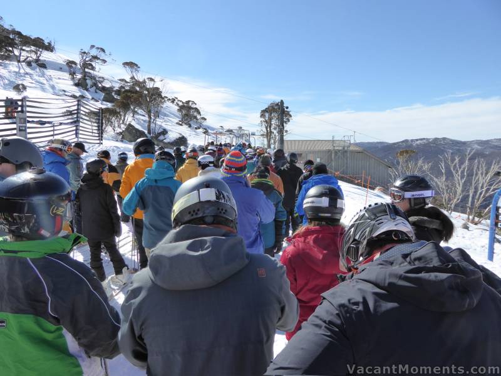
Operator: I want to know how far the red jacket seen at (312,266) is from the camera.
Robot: 2.38m.
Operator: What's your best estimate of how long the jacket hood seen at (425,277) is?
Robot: 0.43m.
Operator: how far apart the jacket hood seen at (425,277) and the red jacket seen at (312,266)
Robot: 1.07m.
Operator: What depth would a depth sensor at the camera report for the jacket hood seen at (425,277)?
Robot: 1.35m.
